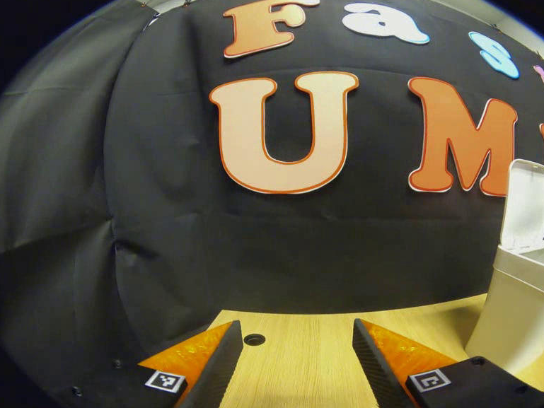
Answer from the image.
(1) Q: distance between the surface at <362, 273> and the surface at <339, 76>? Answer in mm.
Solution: Best guess: 520 mm.
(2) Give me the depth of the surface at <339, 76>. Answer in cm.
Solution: That's 39.9 cm.
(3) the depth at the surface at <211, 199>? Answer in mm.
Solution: I'd estimate 515 mm.
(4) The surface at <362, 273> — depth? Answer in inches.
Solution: Roughly 19.2 in.
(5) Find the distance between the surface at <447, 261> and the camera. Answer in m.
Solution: Around 0.443 m.
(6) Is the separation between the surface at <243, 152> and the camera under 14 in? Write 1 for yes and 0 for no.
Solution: 0
